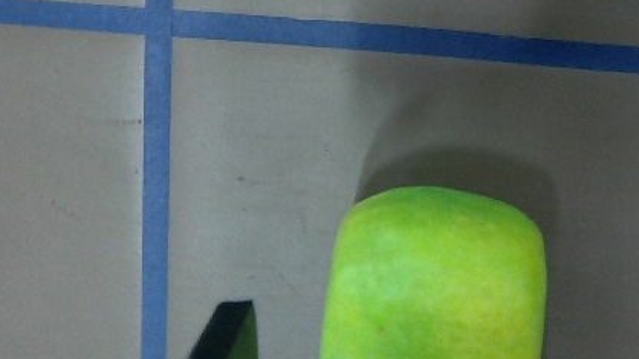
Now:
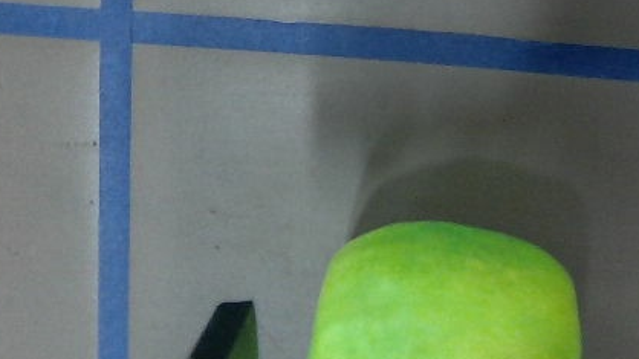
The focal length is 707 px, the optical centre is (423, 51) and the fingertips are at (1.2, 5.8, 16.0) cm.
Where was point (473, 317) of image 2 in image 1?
[460, 258]
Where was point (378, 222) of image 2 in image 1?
[382, 187]
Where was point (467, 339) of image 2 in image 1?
[454, 275]
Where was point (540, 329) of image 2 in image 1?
[512, 268]
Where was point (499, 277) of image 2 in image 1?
[481, 228]
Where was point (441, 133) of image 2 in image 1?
[434, 116]
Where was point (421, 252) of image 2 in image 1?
[418, 210]
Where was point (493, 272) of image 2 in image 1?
[476, 225]
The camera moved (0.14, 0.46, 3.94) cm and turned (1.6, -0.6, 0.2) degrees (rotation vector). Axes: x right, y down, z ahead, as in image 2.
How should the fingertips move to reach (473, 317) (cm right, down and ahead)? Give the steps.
Match in image 1: (460, 258)
Lens distortion: small
Without the rotation = (460, 258) rotated by (-1.6, 0.6, -0.2) degrees = (469, 280)
Disparity in y = 280 - 317 = -37 px
Pixels from centre = 280 - 51 = 229 px
Depth = (focal length × move down - pixels from centre × move ahead) / disparity = (707 × 0.46 - 229 × 3.94) / (-37) = (325.22 - 902.26) / (-37) = -577.04 / (-37) = 15.6 cm
Right of the camera = (x - centre x) × depth / focal length = (473 - 423) × 15.6 / 707 = 1.1 cm
Down from the camera = (y - centre y) × depth / focal length = (317 - 51) × 15.6 / 707 = 5.9 cm
From the fingertips = (right, down, depth) - fingertips = (1.1, 5.9, 15.6) - (1.2, 5.8, 16.0) = (-0.1, 0.1, -0.4) cm
Would the fingertips close on that exact spot? yes
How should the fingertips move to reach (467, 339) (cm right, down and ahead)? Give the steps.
Match in image 1: (454, 275)
Lens distortion: small
Without the rotation = (454, 275) rotated by (-1.6, 0.6, -0.2) degrees = (463, 297)
Disparity in y = 297 - 339 = -42 px
Pixels from centre = 297 - 51 = 246 px
Depth = (focal length × move down - pixels from centre × move ahead) / disparity = (707 × 0.46 - 246 × 3.94) / (-42) = (325.22 - 969.24) / (-42) = -644.02 / (-42) = 15.3 cm
Right of the camera = (x - centre x) × depth / focal length = (467 - 423) × 15.3 / 707 = 1.0 cm
Down from the camera = (y - centre y) × depth / focal length = (339 - 51) × 15.3 / 707 = 6.2 cm
From the fingertips = (right, down, depth) - fingertips = (1.0, 6.2, 15.3) - (1.2, 5.8, 16.0) = (-0.2, 0.4, -0.7) cm
Would the fingertips close on that exact spot? yes
